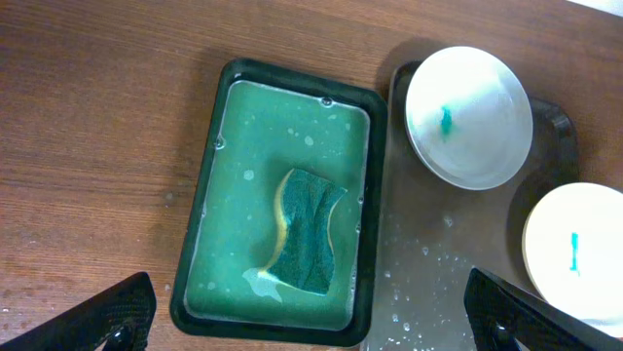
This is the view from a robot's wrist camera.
fingertips to the sponge, forward component along the approach axis only? Answer: about 0.195 m
In the wrist-mounted camera's picture, how far above or below the tool's aim does the dark tray located at (439, 292) appear? Answer: down 0.214 m
Tell me the gap between the fingertips and the green tray located at (203, 185). Answer: about 0.259 m
How far is the dark tray located at (439, 292) beyond where the jaws currently end, along the gripper axis? Answer: about 0.203 m
To grab the dark tray located at (439, 292), do I steer left or right? Answer: right
